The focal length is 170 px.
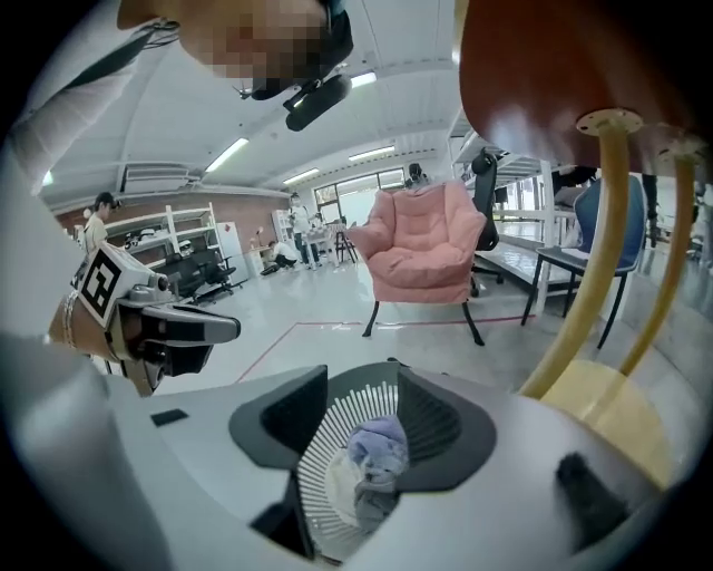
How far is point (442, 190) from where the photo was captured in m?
1.013

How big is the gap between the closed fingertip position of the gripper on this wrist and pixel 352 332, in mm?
983

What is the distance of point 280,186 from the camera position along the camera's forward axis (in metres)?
4.917

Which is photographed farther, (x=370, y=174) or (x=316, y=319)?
(x=370, y=174)

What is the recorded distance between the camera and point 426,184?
212.2 centimetres

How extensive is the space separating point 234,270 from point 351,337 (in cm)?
327.9

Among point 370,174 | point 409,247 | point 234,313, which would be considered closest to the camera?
point 409,247

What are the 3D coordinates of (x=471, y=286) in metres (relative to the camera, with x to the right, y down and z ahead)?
(0.901, -0.008, 1.220)

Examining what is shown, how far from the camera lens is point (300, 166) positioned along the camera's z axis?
4015mm

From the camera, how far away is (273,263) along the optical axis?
15.265 ft

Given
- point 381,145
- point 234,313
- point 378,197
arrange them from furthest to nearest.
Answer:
point 381,145, point 234,313, point 378,197

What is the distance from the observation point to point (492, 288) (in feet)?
3.983

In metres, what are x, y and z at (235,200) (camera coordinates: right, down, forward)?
(-3.586, -2.494, 3.859)

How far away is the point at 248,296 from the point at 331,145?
4.024 meters

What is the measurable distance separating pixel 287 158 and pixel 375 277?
4.786m

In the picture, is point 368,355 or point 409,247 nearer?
point 368,355

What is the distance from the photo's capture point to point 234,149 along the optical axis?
2.052m

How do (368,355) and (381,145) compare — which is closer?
(368,355)

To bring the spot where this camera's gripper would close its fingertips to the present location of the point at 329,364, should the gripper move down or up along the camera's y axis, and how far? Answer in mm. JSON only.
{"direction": "down", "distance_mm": 347}

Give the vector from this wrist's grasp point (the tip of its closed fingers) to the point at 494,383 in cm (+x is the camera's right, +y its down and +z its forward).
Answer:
(53.9, 33.0, 40.5)

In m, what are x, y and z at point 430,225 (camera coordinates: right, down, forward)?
(0.465, -0.407, 1.035)

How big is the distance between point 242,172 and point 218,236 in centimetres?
194.5

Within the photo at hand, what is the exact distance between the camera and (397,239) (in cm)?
107.9

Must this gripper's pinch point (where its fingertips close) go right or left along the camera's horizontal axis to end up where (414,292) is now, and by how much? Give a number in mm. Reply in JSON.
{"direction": "right", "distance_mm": 263}

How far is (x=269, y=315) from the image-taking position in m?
1.580

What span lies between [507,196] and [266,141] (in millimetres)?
6982

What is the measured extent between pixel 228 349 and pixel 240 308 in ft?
3.590
